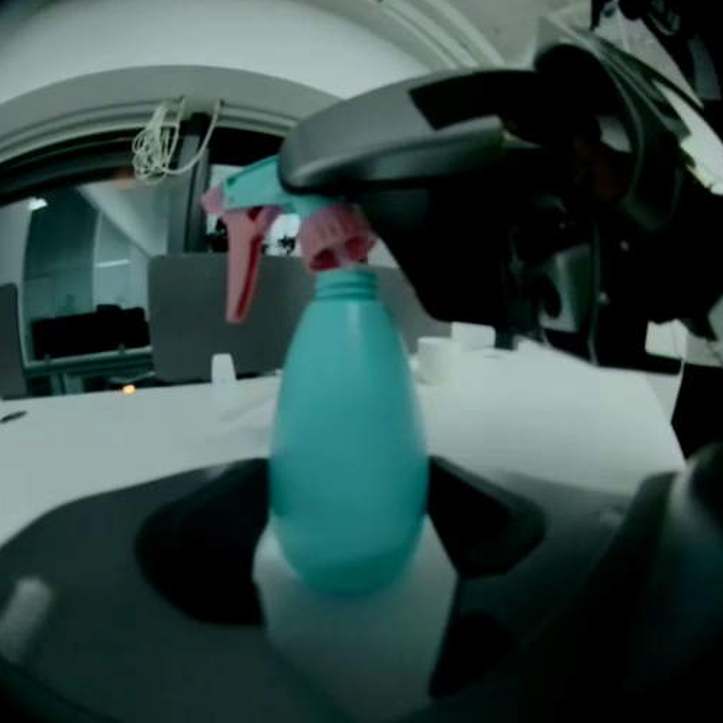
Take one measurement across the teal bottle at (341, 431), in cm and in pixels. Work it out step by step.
Actual size ≈ 5.1 cm
Endpoints: (274, 431), (422, 431)
Size in pixels = 422 - 274 = 148 px
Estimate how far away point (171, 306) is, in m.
0.330
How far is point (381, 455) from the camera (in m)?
0.062
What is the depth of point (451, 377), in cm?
38.7
